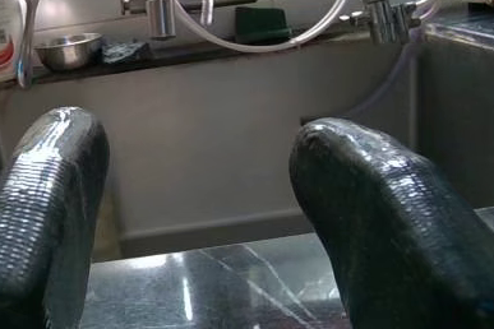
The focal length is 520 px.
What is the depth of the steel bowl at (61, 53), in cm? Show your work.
Actual span ≈ 7.0 cm
Edges: (40, 57), (100, 47)
Apparent span = √((100 − 40)² + (57 − 47)²) = 61 px
Distance = focal length × actual span ÷ apparent span = 520 × 7.0 ÷ 61 = 59.7 cm
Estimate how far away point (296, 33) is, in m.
0.60
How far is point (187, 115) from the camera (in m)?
0.61
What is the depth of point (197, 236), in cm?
62.7
